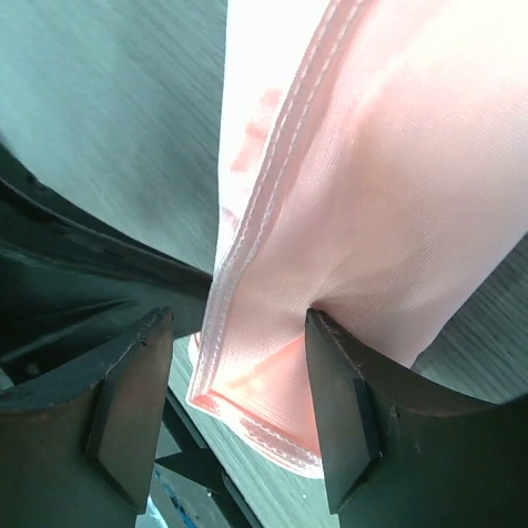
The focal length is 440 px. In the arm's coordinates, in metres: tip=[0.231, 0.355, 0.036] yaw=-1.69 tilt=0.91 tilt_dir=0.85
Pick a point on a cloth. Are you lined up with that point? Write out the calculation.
Cloth: at (403, 135)
Spot straight below the gripper: (237, 318)
Offset right in the picture ~ 0.043 m
Offset up in the picture ~ 0.063 m
Picture right, in the arm's axes = (cos(yaw), sin(yaw)) = (cos(-1.69), sin(-1.69)) = (-0.119, -0.993)
Picture up, in the arm's axes = (-sin(yaw), cos(yaw)) = (0.993, -0.119)
Move = offset right * picture right + offset up * picture up = 0.043 * (-0.119, -0.993) + 0.063 * (0.993, -0.119) = (0.057, -0.050) m
Goal = tip + move = (0.231, 0.355) + (0.057, -0.050) = (0.288, 0.305) m
Length of the move = sqrt(0.057**2 + (-0.050)**2) = 0.076 m
Lined up (within 0.02 m)? 0.076 >= 0.02, so no
